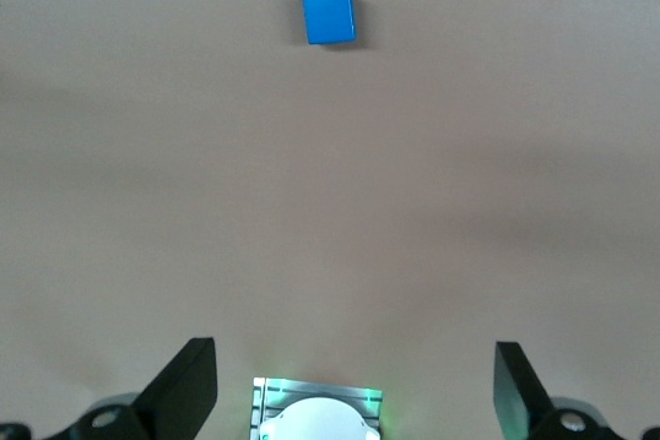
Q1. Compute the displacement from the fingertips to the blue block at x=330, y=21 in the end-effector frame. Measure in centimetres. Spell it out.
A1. Left by five centimetres, up by nineteen centimetres, forward by thirty-six centimetres

